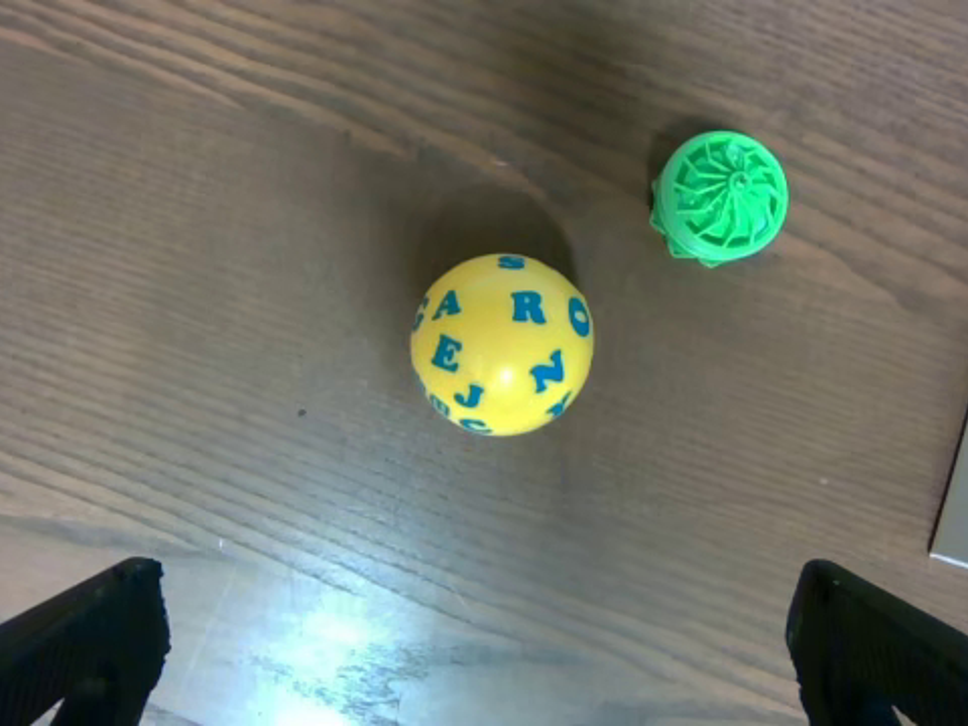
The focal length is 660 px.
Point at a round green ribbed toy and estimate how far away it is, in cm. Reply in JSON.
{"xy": [720, 194], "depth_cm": 25.7}
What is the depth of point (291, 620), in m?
0.266
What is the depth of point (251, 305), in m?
0.273
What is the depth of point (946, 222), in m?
0.289
